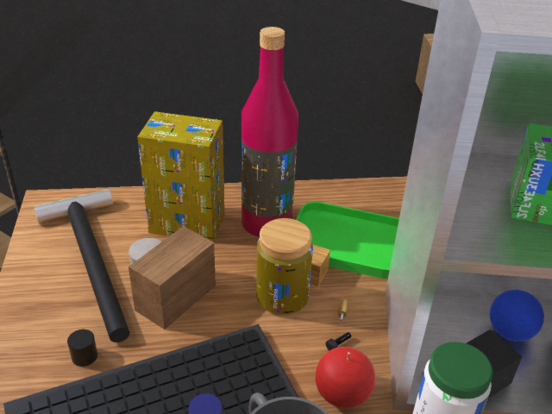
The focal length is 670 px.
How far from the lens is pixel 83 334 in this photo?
30.67 inches

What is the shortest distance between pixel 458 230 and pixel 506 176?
0.383 feet

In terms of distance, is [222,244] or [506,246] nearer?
[506,246]

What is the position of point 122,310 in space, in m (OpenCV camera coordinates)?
(-0.193, 0.130, 0.835)

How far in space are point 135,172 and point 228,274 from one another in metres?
1.846

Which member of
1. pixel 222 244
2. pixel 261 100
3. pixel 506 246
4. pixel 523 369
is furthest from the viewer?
pixel 222 244

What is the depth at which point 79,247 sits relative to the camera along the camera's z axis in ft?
3.017

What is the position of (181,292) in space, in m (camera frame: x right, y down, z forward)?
(-0.117, 0.107, 0.829)

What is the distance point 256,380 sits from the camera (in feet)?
2.473

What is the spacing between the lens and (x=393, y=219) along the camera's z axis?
0.992 metres

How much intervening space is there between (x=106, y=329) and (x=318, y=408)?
31.6 cm

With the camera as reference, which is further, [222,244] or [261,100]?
[222,244]

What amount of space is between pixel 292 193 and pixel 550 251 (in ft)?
1.347

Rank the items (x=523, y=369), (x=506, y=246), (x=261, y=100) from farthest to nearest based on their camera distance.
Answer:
(x=261, y=100) → (x=523, y=369) → (x=506, y=246)

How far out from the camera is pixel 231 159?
277.0cm

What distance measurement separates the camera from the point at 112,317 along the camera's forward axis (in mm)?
809

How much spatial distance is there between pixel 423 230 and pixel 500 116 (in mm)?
171

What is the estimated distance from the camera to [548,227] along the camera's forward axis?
0.647m

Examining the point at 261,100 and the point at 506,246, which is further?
the point at 261,100

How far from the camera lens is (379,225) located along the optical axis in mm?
998

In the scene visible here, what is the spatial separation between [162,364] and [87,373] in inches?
3.53

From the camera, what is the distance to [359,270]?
3.008 ft

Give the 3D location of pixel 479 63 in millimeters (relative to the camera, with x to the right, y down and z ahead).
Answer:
(148, -105, 485)
